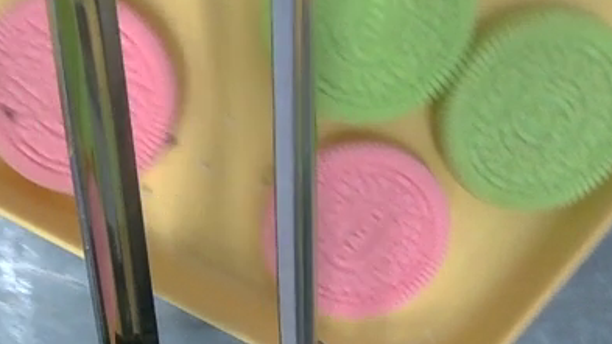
[request] In terms of width, is the flat macaron smaller than 60 millimetres?
A. No
B. Yes
[reply] B
[request] To reach the tray at pixel column 206, row 83, does the flat macaron need to go left or right, judging by the image?
A. right
B. left
[reply] B
[request] Image-space vertical direction needed to move the flat macaron onto the tray at pixel column 206, row 83: up or down?
A. up
B. down
[reply] A
